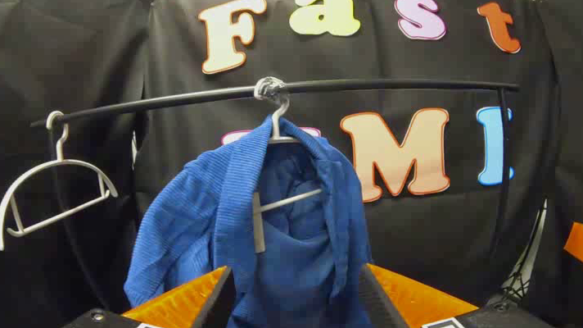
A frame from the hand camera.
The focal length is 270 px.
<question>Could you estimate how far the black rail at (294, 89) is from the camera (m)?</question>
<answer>0.331</answer>
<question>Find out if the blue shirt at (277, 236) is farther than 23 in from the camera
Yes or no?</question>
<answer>No</answer>
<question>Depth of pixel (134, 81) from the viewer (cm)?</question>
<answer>76.4</answer>
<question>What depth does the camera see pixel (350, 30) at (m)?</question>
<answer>0.708</answer>
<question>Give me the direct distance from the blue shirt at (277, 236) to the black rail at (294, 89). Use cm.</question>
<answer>22.1</answer>
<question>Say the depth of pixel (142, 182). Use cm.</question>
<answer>80.2</answer>
